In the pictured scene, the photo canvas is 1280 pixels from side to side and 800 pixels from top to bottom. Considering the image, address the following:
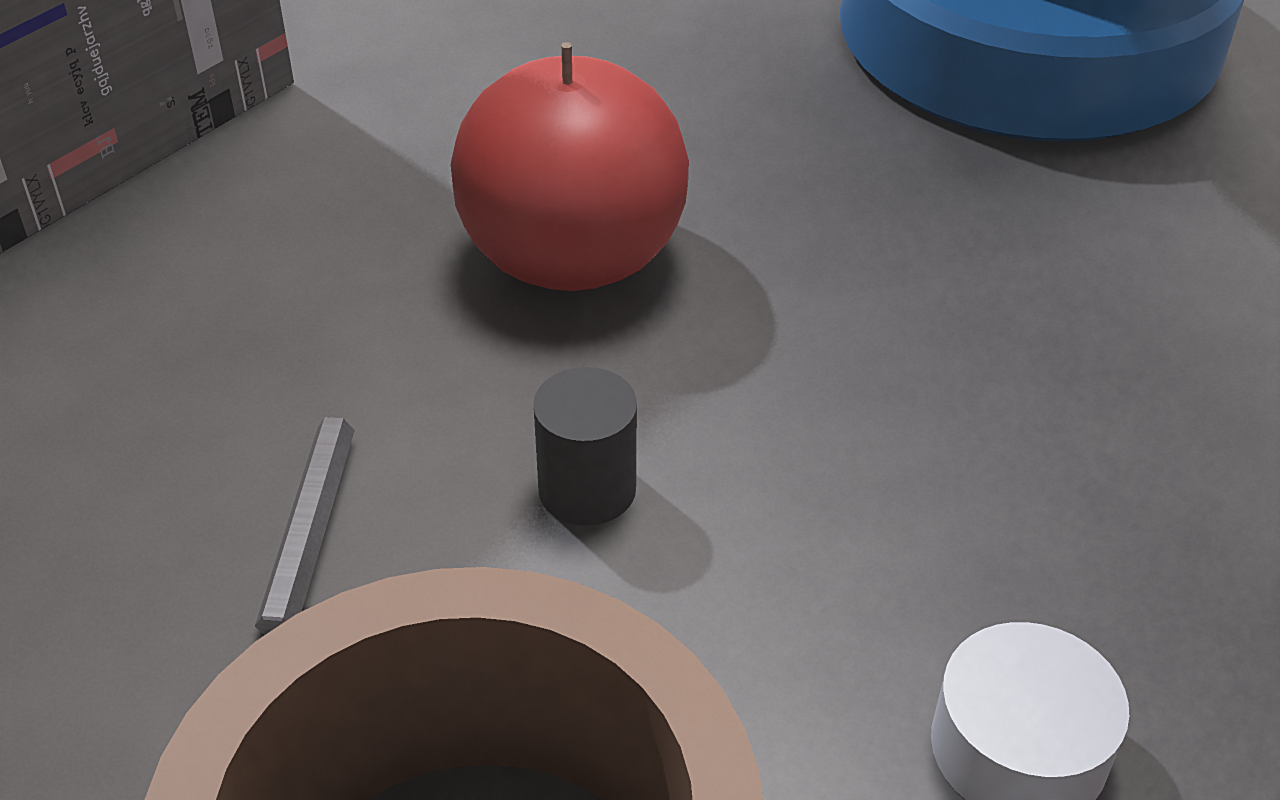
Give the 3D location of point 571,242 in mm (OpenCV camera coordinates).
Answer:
(-16, -38, 375)

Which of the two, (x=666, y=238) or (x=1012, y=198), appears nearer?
(x=666, y=238)

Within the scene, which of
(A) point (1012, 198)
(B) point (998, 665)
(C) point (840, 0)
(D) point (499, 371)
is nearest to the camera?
(B) point (998, 665)

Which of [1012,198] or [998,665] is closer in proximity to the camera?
[998,665]

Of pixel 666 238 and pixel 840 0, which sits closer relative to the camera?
pixel 666 238

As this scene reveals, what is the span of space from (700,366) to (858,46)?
140 millimetres

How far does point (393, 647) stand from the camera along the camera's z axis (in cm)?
27.7

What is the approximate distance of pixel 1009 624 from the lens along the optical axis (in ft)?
1.026

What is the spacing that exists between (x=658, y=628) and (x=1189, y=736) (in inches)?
4.64

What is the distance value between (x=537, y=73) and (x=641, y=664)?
0.559 ft

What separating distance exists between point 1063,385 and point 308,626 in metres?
0.201

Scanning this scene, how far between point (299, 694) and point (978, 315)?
21.0cm

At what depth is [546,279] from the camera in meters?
0.387

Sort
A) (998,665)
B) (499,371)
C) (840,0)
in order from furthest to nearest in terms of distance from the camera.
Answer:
(840,0) → (499,371) → (998,665)

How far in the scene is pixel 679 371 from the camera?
0.387 meters

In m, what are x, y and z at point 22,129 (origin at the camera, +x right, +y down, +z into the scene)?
(-0.158, -0.069, 0.403)

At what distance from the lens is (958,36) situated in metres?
0.438

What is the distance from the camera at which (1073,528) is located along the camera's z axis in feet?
1.158

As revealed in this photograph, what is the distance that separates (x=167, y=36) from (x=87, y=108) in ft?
0.098

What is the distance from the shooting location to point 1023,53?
0.432 m

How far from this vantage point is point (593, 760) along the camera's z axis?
0.296 m

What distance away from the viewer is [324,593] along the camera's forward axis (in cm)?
33.9

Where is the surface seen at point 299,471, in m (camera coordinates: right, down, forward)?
(-0.079, 0.017, 0.363)
